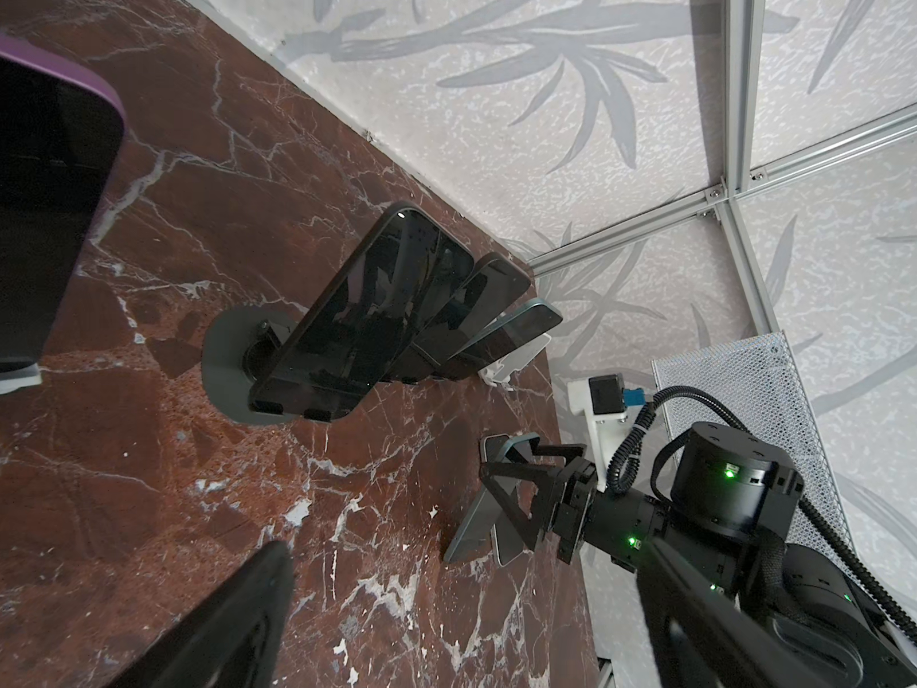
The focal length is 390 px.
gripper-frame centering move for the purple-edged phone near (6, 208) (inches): 5.4 left and 2.7 up
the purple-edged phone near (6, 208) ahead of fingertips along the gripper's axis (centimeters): 6.2
